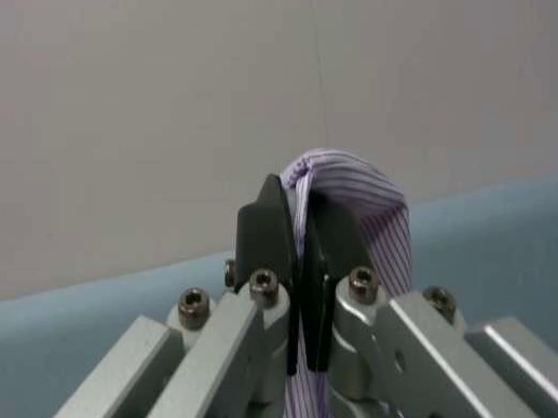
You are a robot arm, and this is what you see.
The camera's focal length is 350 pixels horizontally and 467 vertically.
| distance from camera to the spot at pixel <340, 333> | 101 millimetres |
| range to the spot at pixel <3, 322> | 624 millimetres |
| sensor-to-spot at pixel <378, 117> distance | 683 millimetres |
| depth reading for the spot at pixel <131, 250> | 656 millimetres |
| range to the spot at pixel <264, 109> | 664 millimetres |
| the spot at pixel <308, 110> depth (from camera) | 671 millimetres |
| true distance the spot at pixel <3, 322> to the spot at pixel <414, 117> | 836 millimetres |
